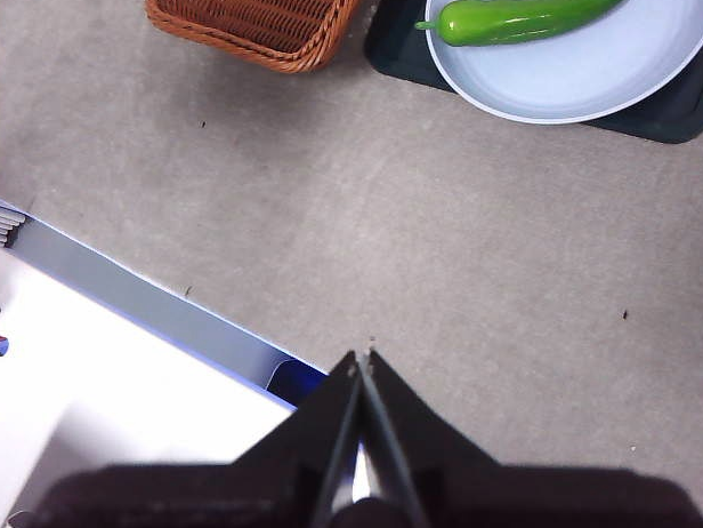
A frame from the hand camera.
If you measured straight from the light blue plate at 582,77 to point 412,292 with a ruler, what would you get? [inches]
7.9 in

please estimate depth for the brown wicker basket
[inches]
18.9 in

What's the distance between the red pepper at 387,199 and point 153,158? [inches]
Not found

Is the glossy green pepper farther from the camera than point 280,301, or is it the other way around?
Point 280,301

